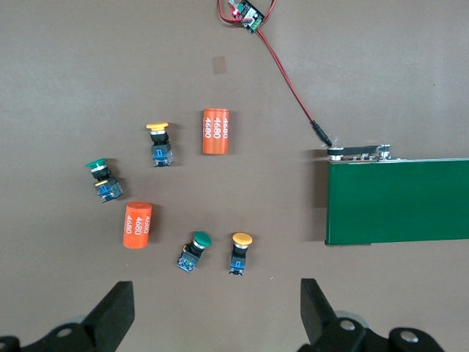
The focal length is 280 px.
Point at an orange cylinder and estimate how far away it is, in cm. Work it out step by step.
Pixel: (215, 117)
Edges: (216, 108), (216, 154)
Size in pixels = 154 - 108 = 46 px
Actual size ≈ 7.8 cm
Depth = focal length * actual size / size in pixels = 280 * 7.8 / 46 = 47.5 cm
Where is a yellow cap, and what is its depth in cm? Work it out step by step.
Pixel: (242, 238)
Edges: (233, 239), (251, 239)
Size in pixels = 251 - 233 = 18 px
Actual size ≈ 3.6 cm
Depth = focal length * actual size / size in pixels = 280 * 3.6 / 18 = 56.0 cm
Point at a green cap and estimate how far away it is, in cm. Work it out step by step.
Pixel: (201, 237)
Edges: (195, 231), (209, 245)
Size in pixels = sqrt((209 - 195)^2 + (245 - 231)^2) = 20 px
Actual size ≈ 3.8 cm
Depth = focal length * actual size / size in pixels = 280 * 3.8 / 20 = 53.2 cm
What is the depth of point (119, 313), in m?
0.13
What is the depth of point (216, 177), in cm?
55.6
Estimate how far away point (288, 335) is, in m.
0.63
